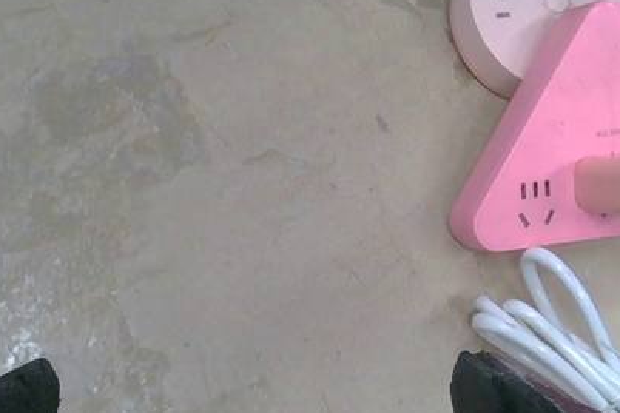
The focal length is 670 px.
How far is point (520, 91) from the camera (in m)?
0.335
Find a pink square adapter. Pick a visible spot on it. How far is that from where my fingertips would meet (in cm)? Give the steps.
Where the fingertips would meet: pixel (266, 364), depth: about 14.8 cm
Pink square adapter: pixel (602, 165), depth: about 30.4 cm
Forward = object depth - fingertip depth = 30.4 - 14.8 = 15.6 cm
Right of the fingertips: about 14.6 cm
Down from the fingertips: about -6.6 cm
Total distance = sqrt(forward^2 + right^2 + down^2) = sqrt(15.6^2 + 14.6^2 + (-6.6)^2) = 22.4 cm
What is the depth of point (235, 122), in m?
0.352
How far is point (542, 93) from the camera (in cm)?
31.6
